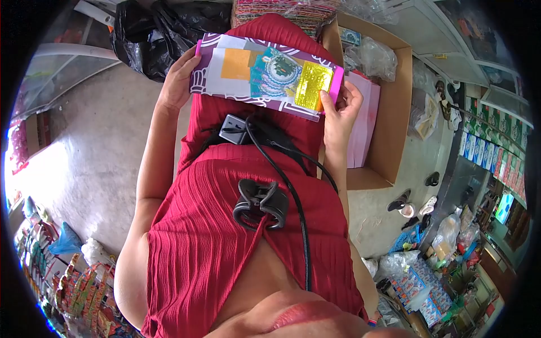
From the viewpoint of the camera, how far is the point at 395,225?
1270mm

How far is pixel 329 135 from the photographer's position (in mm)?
315

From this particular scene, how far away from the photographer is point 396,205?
1.11 meters

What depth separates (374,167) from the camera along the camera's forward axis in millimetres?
804

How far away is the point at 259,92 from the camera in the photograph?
0.31 meters

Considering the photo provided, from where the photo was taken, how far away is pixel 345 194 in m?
0.36

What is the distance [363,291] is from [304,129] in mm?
314

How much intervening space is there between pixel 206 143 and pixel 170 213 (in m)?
0.19

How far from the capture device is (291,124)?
1.162ft

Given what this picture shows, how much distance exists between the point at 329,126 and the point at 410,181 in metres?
1.21

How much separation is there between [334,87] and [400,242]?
74.81 inches

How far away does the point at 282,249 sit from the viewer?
154 mm

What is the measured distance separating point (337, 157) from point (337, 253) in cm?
19.6

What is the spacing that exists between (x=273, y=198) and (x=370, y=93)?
88.0cm

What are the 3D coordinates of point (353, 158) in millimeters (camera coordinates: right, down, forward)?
(428, -83, 851)

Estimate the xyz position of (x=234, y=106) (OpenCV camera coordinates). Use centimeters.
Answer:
(-8.0, -14.0, 33.6)

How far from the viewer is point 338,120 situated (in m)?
0.30

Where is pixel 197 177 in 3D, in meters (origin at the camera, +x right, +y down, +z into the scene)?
(-0.082, 0.003, 0.178)
